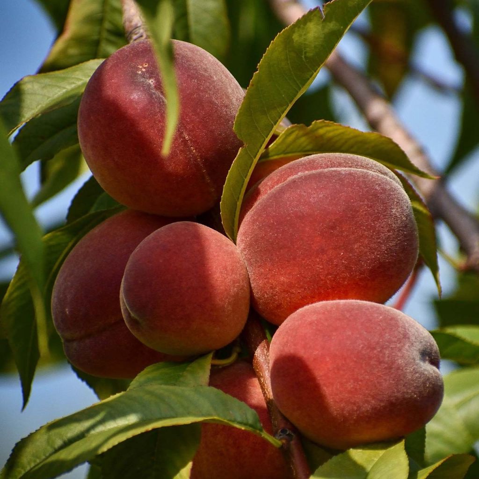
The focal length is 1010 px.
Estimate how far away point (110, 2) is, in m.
0.521
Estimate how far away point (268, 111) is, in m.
0.379
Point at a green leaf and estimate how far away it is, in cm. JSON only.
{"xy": [339, 144], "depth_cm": 40.6}
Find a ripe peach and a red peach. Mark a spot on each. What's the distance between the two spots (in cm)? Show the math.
Ripe peach: at (326, 234), depth: about 35.4 cm
Red peach: at (142, 125), depth: about 37.4 cm
Difference in the image plane: about 7.7 cm
Depth difference = 37.4 - 35.4 = 2.0 cm
Straight-line distance = sqrt(difference in the image plane^2 + depth difference^2) = sqrt(7.7^2 + 2.0^2) = 8.0 cm
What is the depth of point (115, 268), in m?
0.380
